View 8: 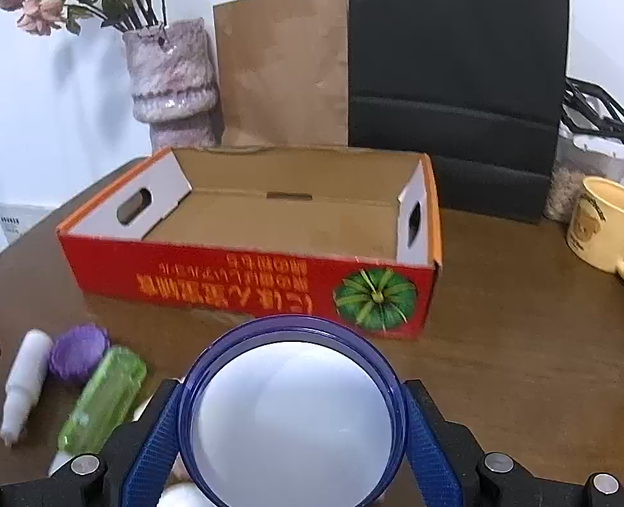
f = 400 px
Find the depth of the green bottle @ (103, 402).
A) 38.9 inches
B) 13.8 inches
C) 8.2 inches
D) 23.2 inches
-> C)
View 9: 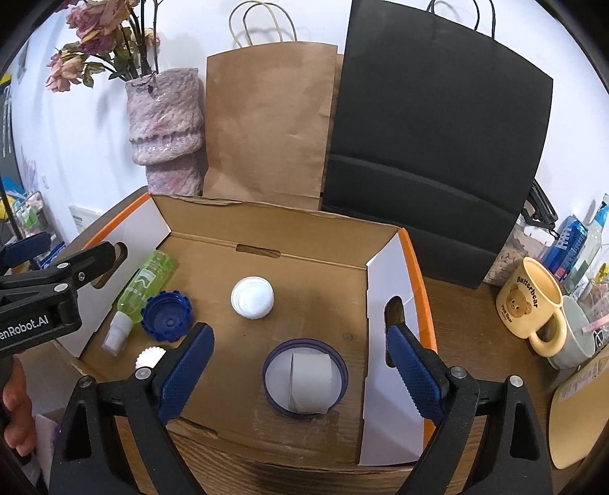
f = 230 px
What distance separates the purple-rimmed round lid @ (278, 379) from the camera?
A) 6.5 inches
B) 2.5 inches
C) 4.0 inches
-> A)
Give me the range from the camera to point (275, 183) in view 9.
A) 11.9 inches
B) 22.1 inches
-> A)
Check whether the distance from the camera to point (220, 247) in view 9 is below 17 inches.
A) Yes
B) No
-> A)
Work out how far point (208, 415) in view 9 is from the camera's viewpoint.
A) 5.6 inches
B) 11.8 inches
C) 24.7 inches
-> A)
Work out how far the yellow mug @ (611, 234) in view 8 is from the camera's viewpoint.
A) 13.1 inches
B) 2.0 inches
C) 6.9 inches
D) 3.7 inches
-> A)
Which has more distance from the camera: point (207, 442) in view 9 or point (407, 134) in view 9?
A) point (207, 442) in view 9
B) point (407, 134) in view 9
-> B)
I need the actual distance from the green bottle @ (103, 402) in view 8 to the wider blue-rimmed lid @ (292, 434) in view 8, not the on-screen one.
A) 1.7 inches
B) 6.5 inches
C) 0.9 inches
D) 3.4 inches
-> B)
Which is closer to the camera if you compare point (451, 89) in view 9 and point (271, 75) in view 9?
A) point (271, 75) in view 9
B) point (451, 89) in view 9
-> B)
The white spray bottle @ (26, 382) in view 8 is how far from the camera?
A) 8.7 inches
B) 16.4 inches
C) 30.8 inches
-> A)
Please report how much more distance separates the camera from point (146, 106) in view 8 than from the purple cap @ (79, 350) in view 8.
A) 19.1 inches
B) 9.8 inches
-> B)
